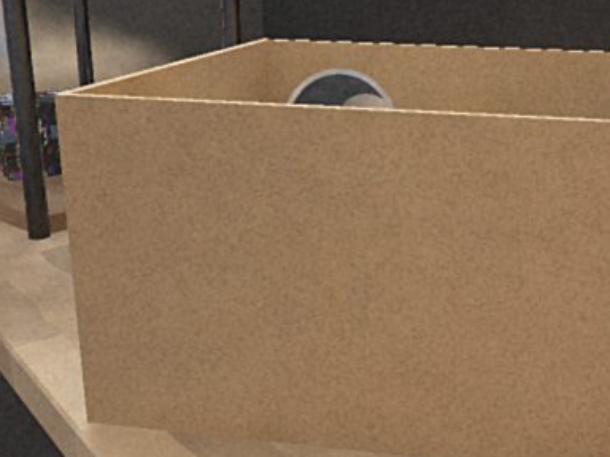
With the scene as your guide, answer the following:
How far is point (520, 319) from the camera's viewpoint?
346mm

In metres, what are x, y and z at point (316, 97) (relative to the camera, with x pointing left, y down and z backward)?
(-0.007, -0.080, -0.474)

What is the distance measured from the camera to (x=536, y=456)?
0.365 m

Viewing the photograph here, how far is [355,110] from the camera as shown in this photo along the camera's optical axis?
33.6 centimetres

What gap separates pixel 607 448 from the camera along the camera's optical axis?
35.4cm

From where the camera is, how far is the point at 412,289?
35.5cm

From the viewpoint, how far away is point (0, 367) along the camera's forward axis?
537 mm

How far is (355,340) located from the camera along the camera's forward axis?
371 mm

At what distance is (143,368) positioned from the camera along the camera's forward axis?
1.334 feet

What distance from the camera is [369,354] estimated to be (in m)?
0.371

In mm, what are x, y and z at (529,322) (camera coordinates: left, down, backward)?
(-101, 43, -345)

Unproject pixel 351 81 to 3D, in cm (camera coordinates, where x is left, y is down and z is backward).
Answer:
(-2.8, -8.9, -46.6)
